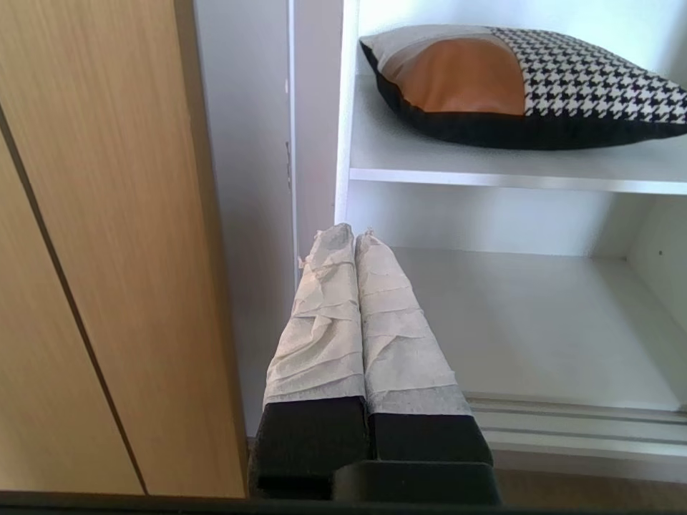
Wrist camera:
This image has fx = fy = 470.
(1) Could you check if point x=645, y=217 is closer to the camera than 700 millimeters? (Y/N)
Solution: N.
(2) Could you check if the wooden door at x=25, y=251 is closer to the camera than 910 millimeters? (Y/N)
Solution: Y.
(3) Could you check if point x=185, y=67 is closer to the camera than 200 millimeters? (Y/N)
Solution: N.
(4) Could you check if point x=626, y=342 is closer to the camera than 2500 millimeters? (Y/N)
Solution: Y.
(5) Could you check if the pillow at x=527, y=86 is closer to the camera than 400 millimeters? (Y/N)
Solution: N.
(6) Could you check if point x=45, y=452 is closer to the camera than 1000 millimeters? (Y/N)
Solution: Y.
